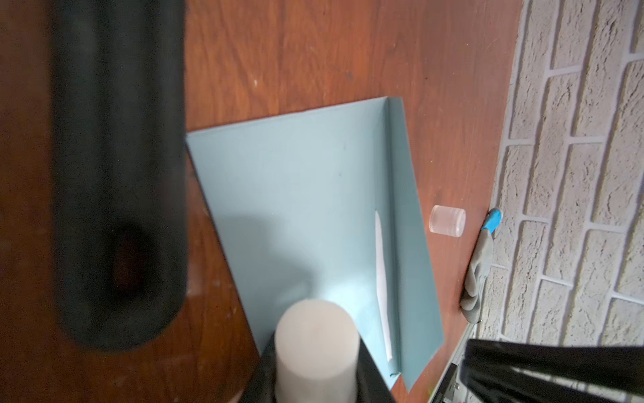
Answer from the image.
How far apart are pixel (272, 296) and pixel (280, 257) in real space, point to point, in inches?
0.6 in
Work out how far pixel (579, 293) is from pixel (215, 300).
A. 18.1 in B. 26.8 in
B
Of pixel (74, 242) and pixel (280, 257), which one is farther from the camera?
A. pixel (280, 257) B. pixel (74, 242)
A
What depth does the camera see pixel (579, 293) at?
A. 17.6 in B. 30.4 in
A
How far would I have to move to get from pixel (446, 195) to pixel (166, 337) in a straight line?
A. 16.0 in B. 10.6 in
B
